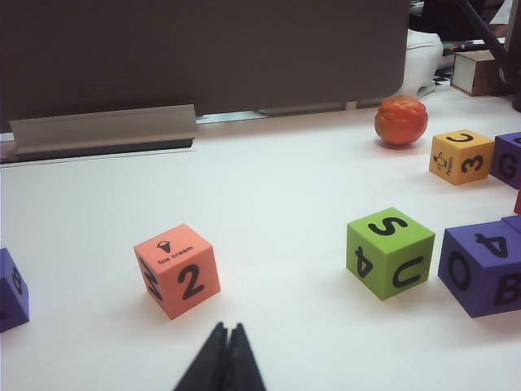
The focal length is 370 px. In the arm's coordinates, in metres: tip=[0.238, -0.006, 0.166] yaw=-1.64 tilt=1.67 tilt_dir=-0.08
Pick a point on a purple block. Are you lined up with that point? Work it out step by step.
Purple block: at (483, 265)
Going straight down, the gripper lands: below the image
Gap right in the image ≈ 0.155 m
Gap up in the image ≈ 0.148 m
Image right, in the arm's axes = (cos(yaw), sin(yaw)) = (cos(-1.64), sin(-1.64)) = (-0.069, -0.998)
Image up, in the arm's axes = (-sin(yaw), cos(yaw)) = (0.998, -0.069)
Move = gap right * image right + gap up * image up = 0.155 * (-0.069, -0.998) + 0.148 * (0.998, -0.069) = (0.137, -0.165) m
New position = tip + move = (0.238, -0.006) + (0.137, -0.165) = (0.375, -0.171) m
Distance to move = sqrt(0.137^2 + (-0.165)^2) = 0.214 m
Lined up (within 0.02 m)? 0.214 >= 0.02, so no
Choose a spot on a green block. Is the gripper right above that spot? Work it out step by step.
Green block: at (388, 252)
Going straight down, the gripper lands: below the image
Gap right in the image ≈ 0.095 m
Gap up in the image ≈ 0.169 m
Image right, in the arm's axes = (cos(yaw), sin(yaw)) = (cos(-1.64), sin(-1.64)) = (-0.069, -0.998)
Image up, in the arm's axes = (-sin(yaw), cos(yaw)) = (0.998, -0.069)
Move = gap right * image right + gap up * image up = 0.095 * (-0.069, -0.998) + 0.169 * (0.998, -0.069) = (0.162, -0.106) m
New position = tip + move = (0.238, -0.006) + (0.162, -0.106) = (0.400, -0.112) m
Distance to move = sqrt(0.162^2 + (-0.106)^2) = 0.194 m
Lined up (within 0.02 m)? 0.194 >= 0.02, so no
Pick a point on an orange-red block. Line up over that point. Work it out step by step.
Orange-red block: at (177, 271)
Going straight down, the gripper lands: below the image
Gap right in the image ≈ -0.073 m
Gap up in the image ≈ 0.169 m
Image right, in the arm's axes = (cos(yaw), sin(yaw)) = (cos(-1.64), sin(-1.64)) = (-0.069, -0.998)
Image up, in the arm's axes = (-sin(yaw), cos(yaw)) = (0.998, -0.069)
Move = gap right * image right + gap up * image up = -0.073 * (-0.069, -0.998) + 0.169 * (0.998, -0.069) = (0.174, 0.061) m
New position = tip + move = (0.238, -0.006) + (0.174, 0.061) = (0.412, 0.055) m
Distance to move = sqrt(0.174^2 + 0.061^2) = 0.184 m
Lined up already (within 0.02 m)? 0.184 >= 0.02, so no
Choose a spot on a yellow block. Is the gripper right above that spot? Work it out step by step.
Yellow block: at (461, 157)
Going straight down, the gripper lands: below the image
Gap right in the image ≈ 0.233 m
Gap up in the image ≈ 0.356 m
Image right, in the arm's axes = (cos(yaw), sin(yaw)) = (cos(-1.64), sin(-1.64)) = (-0.069, -0.998)
Image up, in the arm's axes = (-sin(yaw), cos(yaw)) = (0.998, -0.069)
Move = gap right * image right + gap up * image up = 0.233 * (-0.069, -0.998) + 0.356 * (0.998, -0.069) = (0.339, -0.257) m
New position = tip + move = (0.238, -0.006) + (0.339, -0.257) = (0.577, -0.263) m
Distance to move = sqrt(0.339^2 + (-0.257)^2) = 0.425 m
Lined up (within 0.02 m)? 0.425 >= 0.02, so no
